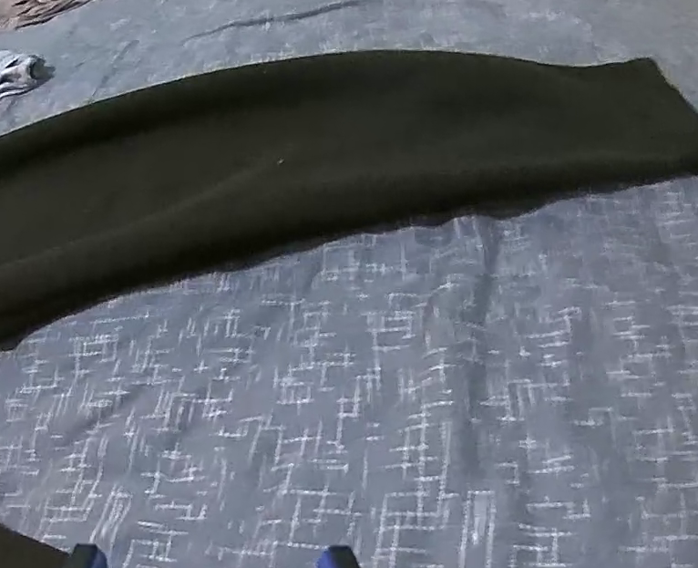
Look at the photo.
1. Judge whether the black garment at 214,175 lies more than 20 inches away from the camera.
no
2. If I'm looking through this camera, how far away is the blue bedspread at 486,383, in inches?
approximately 7.9 inches
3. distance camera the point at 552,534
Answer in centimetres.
approximately 15.7 centimetres
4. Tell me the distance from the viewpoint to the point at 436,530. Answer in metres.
approximately 0.164 metres
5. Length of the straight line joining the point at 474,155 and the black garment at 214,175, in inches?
approximately 5.1 inches
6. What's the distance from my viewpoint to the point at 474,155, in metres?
approximately 0.269 metres
